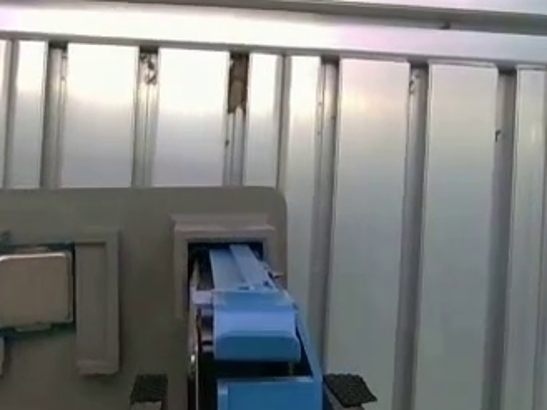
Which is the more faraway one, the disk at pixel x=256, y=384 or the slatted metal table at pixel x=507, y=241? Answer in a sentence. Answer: Comparing how far the disk at pixel x=256, y=384 and the slatted metal table at pixel x=507, y=241 are from the camera, the farther is the slatted metal table.
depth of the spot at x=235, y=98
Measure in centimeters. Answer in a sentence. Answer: The depth of the spot at x=235, y=98 is 29.3 centimeters.
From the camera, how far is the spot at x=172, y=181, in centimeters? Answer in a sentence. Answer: Seen from the camera, the spot at x=172, y=181 lies at a depth of 28.5 centimeters.
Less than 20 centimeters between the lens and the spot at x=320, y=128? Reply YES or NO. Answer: NO.
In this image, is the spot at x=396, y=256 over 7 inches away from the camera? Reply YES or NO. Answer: YES.
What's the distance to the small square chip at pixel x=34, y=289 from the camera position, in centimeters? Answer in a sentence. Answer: The estimated depth of the small square chip at pixel x=34, y=289 from the camera is 26.5 centimeters.
